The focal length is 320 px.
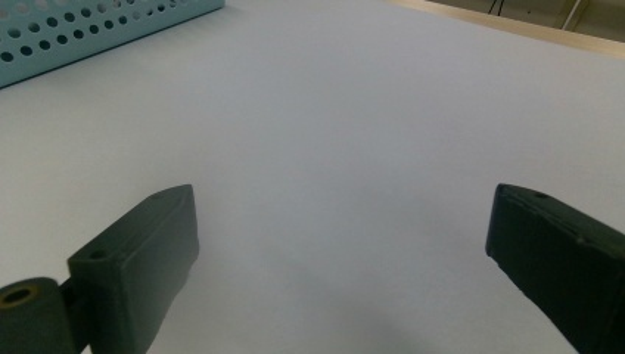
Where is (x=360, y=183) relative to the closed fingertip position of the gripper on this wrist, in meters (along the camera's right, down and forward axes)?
(0.021, -0.002, 0.083)

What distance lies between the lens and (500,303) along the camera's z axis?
0.14 metres

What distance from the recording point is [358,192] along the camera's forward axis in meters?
0.19

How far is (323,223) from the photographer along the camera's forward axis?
0.18 meters

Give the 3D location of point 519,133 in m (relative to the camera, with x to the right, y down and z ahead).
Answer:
(0.147, -0.030, 0.225)

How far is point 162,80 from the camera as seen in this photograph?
0.938ft

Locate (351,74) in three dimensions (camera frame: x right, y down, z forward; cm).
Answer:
(3.5, -9.1, 28.4)

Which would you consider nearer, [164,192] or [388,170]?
[164,192]

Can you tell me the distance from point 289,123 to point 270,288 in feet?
0.42

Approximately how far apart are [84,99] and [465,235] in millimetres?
305

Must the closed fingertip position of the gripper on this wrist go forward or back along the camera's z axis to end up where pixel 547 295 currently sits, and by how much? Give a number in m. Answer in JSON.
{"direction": "back", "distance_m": 0.037}

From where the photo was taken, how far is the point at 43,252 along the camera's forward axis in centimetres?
16.7

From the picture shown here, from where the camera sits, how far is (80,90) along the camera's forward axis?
277 millimetres

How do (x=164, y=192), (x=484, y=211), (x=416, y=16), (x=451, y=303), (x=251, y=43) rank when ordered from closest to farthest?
(x=164, y=192)
(x=451, y=303)
(x=484, y=211)
(x=251, y=43)
(x=416, y=16)

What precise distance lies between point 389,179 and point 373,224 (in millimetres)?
37

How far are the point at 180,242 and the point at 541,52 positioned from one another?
370mm

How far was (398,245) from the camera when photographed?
0.542ft

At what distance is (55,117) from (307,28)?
0.25 m

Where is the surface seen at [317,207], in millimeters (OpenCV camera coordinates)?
(3, 18, 183)

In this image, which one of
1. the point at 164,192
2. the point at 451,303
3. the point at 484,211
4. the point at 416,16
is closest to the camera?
the point at 164,192

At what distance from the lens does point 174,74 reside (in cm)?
29.3

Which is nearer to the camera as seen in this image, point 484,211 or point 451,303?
point 451,303

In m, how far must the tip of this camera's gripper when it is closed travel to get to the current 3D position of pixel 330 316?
0.06

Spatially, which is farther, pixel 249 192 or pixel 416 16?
pixel 416 16

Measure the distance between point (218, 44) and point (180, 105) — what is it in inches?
4.34

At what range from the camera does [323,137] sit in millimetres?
226

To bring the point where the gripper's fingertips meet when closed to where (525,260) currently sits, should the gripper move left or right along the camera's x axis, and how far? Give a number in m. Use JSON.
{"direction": "right", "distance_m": 0.046}
